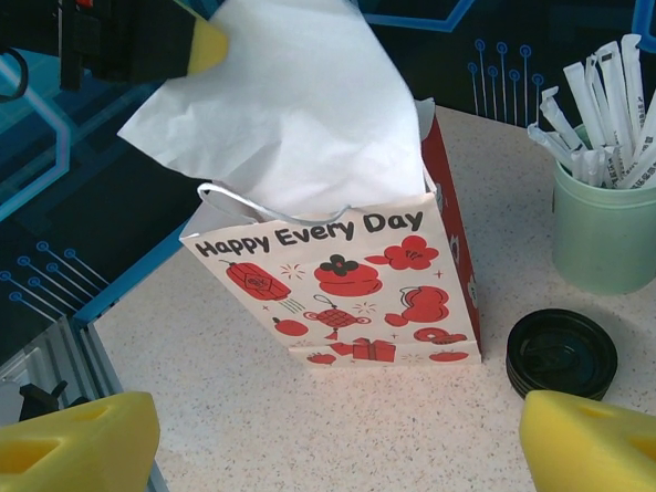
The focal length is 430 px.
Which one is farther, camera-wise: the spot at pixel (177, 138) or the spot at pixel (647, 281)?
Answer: The spot at pixel (647, 281)
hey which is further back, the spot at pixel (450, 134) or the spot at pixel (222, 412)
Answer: The spot at pixel (450, 134)
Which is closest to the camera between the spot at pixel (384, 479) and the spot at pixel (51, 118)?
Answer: The spot at pixel (384, 479)
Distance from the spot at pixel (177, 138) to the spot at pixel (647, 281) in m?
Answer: Roughly 0.481 m
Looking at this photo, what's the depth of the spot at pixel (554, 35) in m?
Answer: Roughly 0.537 m
